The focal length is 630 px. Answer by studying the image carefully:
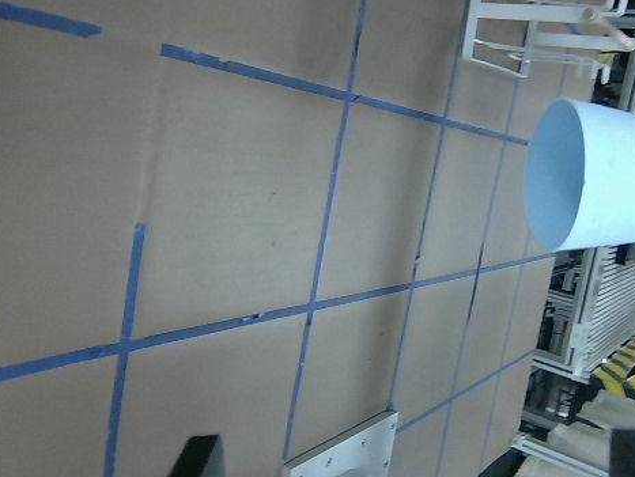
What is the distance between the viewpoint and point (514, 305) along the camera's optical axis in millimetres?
1311

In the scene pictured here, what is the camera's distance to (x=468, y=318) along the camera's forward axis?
112.1 cm

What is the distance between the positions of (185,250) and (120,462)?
0.613 ft

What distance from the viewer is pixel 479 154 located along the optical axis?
1001 millimetres

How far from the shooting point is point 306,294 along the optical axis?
71.5 cm

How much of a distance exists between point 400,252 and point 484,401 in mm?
574

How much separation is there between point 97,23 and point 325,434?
22.42 inches

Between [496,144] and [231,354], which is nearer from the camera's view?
[231,354]

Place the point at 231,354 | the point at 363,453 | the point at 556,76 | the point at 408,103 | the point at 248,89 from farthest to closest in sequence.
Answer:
the point at 556,76, the point at 363,453, the point at 408,103, the point at 231,354, the point at 248,89

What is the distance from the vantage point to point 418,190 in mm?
867

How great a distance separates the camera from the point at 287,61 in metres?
0.603

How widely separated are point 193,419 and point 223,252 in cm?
16.3

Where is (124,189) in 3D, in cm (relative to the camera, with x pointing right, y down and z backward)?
(-14.7, -3.8, -49.4)

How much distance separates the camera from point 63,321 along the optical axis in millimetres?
480

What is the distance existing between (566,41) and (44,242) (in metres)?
0.857

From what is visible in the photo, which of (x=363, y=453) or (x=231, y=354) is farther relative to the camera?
(x=363, y=453)

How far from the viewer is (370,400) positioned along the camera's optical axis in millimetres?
894

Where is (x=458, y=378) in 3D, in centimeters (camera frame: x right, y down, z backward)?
(25.9, 25.7, -114.9)

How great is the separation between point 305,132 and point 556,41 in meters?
0.573

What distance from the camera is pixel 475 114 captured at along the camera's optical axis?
0.958 metres

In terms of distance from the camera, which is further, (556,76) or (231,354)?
(556,76)

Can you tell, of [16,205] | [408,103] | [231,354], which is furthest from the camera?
[408,103]

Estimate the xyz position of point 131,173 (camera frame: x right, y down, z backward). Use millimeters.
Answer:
(-143, -50, -495)
